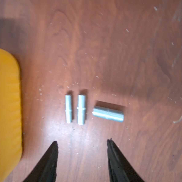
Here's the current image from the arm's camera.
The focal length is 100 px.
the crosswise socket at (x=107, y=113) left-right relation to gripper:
right
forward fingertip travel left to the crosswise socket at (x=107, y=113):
2.6 inches
